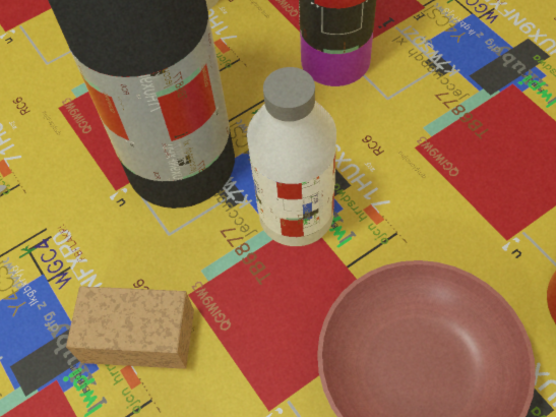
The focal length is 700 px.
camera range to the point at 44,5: 0.662 m
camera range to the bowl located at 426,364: 0.471 m
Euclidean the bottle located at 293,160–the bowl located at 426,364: 0.167 m
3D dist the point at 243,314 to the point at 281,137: 0.143 m
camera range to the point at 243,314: 0.500 m
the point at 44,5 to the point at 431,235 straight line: 0.417 m
